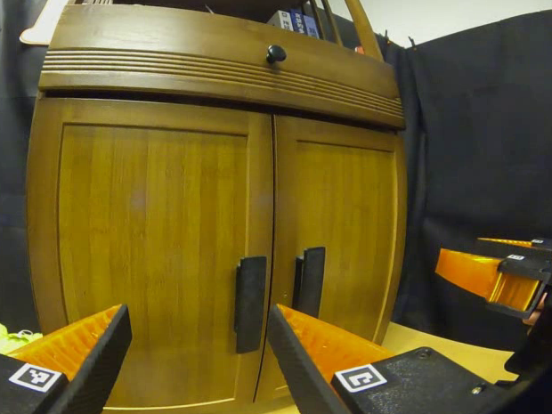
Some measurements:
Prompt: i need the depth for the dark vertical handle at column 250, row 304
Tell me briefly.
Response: About 27.6 cm.

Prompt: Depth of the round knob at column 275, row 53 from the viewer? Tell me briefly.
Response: Looks like 28.4 cm.

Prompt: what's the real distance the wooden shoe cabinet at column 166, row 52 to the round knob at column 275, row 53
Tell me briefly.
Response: They're about 12.4 cm apart.

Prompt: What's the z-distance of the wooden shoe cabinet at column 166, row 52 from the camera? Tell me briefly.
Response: 23.6 cm, roughly.

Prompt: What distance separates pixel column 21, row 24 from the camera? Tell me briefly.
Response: Its depth is about 34.4 cm.

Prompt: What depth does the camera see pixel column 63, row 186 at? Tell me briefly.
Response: Around 20.2 cm.

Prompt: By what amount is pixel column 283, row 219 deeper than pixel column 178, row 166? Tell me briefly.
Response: 6.1 cm behind.

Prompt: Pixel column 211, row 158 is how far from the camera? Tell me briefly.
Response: Close to 27.7 cm.

